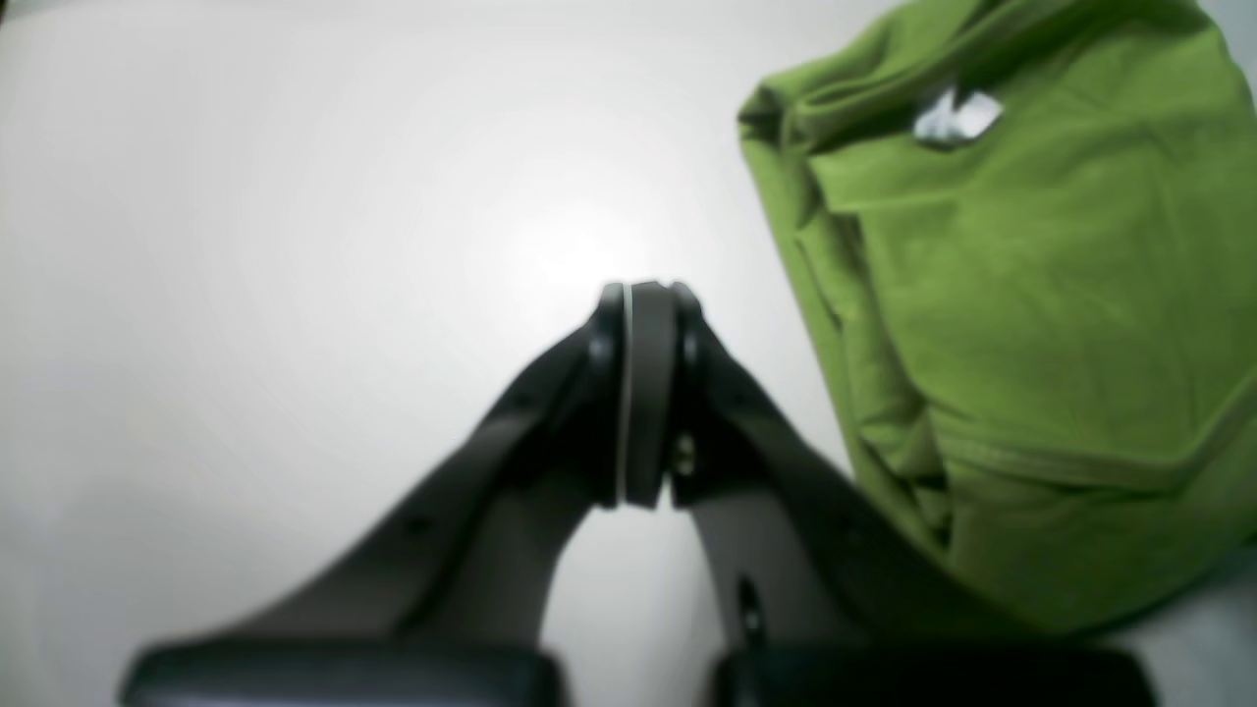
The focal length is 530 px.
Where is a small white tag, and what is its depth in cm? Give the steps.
Position in the image: (949, 126)
Opposite edges: (937, 99), (975, 138)
Size in pixels = sqrt((975 - 937)**2 + (138 - 99)**2) = 54 px
True size ~ 1.7 cm
Depth = focal length * true size / size in pixels = 530 * 1.7 / 54 = 16.7 cm
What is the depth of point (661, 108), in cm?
22.8
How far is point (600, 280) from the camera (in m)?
0.22
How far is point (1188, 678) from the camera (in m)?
0.15
